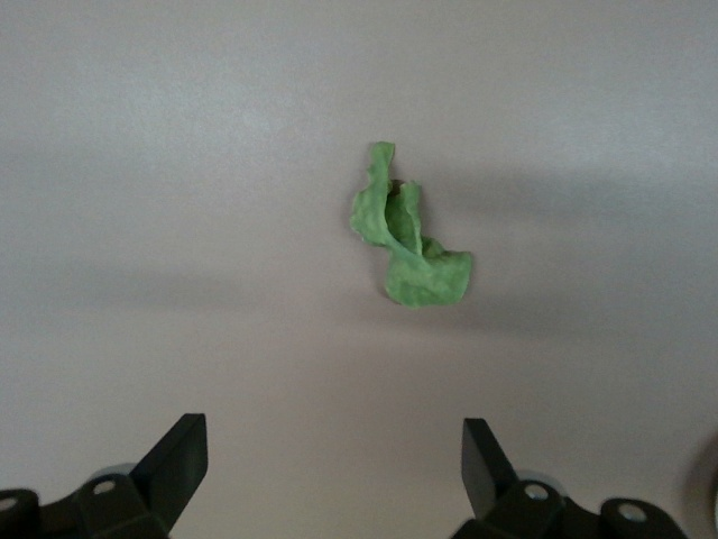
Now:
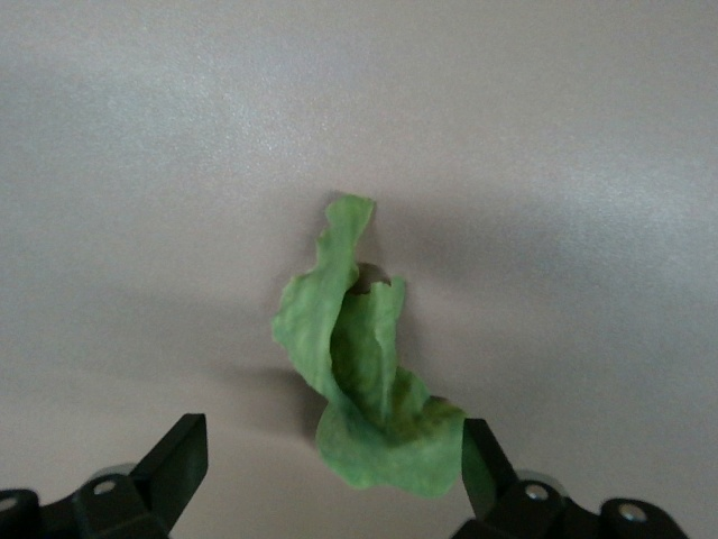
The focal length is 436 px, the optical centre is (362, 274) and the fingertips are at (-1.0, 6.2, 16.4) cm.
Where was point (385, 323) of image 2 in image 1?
[411, 204]
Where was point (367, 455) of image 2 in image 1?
[413, 272]
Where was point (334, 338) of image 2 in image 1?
[386, 216]
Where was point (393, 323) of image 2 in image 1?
[415, 204]
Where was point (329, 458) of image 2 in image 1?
[394, 290]
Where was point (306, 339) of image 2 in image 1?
[372, 218]
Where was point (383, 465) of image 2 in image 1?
[422, 276]
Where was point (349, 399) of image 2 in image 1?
[399, 243]
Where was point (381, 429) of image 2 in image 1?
[419, 255]
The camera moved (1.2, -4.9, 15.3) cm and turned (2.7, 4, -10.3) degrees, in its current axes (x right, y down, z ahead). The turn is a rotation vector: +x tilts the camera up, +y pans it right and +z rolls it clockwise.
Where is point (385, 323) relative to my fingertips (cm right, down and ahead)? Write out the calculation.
Match in image 1: (411, 204)
Lens distortion: small
With the camera's turn undone = (411, 204) rotated by (-2.7, -4, 10.3) degrees = (390, 232)
Parallax in y = 232 - 323 = -91 px
Pixels from centre = 232 - 274 = -42 px
Depth = (focal length * move down - pixels from centre * move ahead) / parallax = (436 * (-4.9) - (-42) * 15.3) / (-91) = (-2136.4 - (-642.6)) / (-91) = -1493.8 / (-91) = 16.4 cm
Right of the camera = (x - centre x) * depth / focal length = (385 - 362) * 16.4 / 436 = 0.9 cm
Down from the camera = (y - centre y) * depth / focal length = (323 - 274) * 16.4 / 436 = 1.8 cm
From the fingertips = (right, down, depth) - fingertips = (0.9, 1.8, 16.4) - (-1.0, 6.2, 16.4) = (1.9, -4.4, 0.0) cm
Would closing now pinch that exact spot? no
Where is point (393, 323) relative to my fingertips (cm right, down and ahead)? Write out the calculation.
Match in image 1: (415, 204)
Lens distortion: small
With the camera's turn undone = (415, 204) rotated by (-2.7, -4, 10.3) degrees = (394, 233)
Parallax in y = 233 - 323 = -90 px
Pixels from centre = 233 - 274 = -41 px
Depth = (focal length * move down - pixels from centre * move ahead) / parallax = (436 * (-4.9) - (-41) * 15.3) / (-90) = (-2136.4 - (-627.3)) / (-90) = -1509.1 / (-90) = 16.8 cm
Right of the camera = (x - centre x) * depth / focal length = (393 - 362) * 16.8 / 436 = 1.2 cm
Down from the camera = (y - centre y) * depth / focal length = (323 - 274) * 16.8 / 436 = 1.9 cm
From the fingertips = (right, down, depth) - fingertips = (1.2, 1.9, 16.8) - (-1.0, 6.2, 16.4) = (2.2, -4.3, 0.4) cm
Would closing now pinch that exact spot? no
